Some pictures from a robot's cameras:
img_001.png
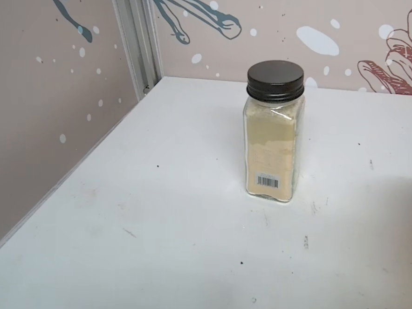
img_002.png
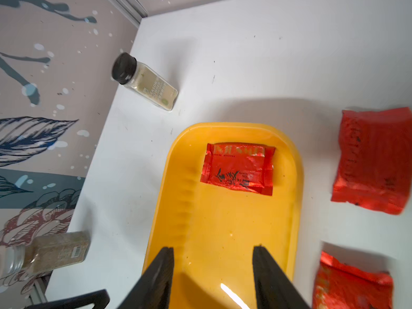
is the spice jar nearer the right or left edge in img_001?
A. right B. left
A
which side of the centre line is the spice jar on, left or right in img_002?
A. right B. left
B
